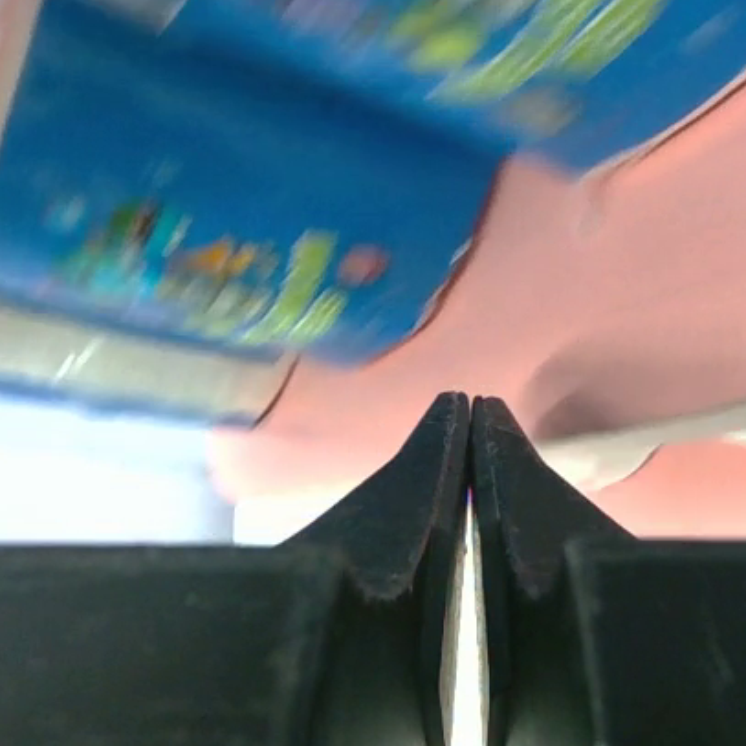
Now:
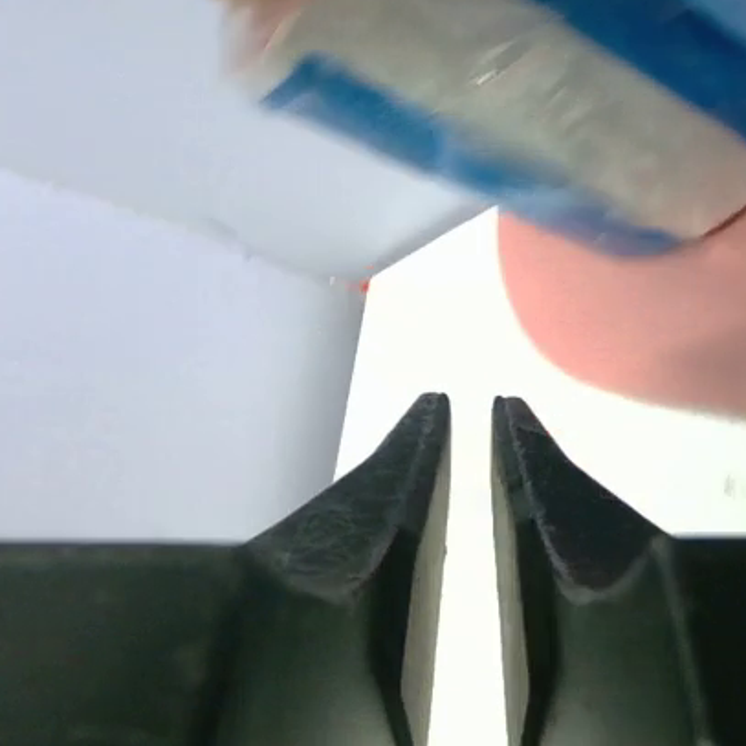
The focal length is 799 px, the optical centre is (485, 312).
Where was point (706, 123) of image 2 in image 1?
[223, 354]
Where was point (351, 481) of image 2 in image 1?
on the gripper
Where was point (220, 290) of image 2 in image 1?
[100, 515]
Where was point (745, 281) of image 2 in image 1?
[283, 434]
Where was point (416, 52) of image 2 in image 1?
[32, 357]
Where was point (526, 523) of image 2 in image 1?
on the gripper
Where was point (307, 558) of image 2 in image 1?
on the gripper
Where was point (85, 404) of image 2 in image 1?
out of view
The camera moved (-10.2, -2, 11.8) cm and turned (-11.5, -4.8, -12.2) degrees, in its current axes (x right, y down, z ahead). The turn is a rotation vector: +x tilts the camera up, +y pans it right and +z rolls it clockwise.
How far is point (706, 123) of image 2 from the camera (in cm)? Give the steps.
In image 1: (223, 354)
Lens distortion: small
Without the rotation = (223, 354) rotated by (11.5, 4.8, 12.2) degrees = (306, 146)
Shift in x = 306 - 706 = -400 px
Pixels from centre = 306 - 485 = -179 px
Depth = (focal length * move right - pixels from centre * move ahead) / shift = (799 * (-10.2) - (-179) * 11.8) / (-400) = (-8149.8 - (-2112.2)) / (-400) = -6037.6 / (-400) = 15.1 cm
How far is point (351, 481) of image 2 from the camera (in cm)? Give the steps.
In image 1: it moves with the camera, so can't triangulate
Depth ≈ 10.0 cm
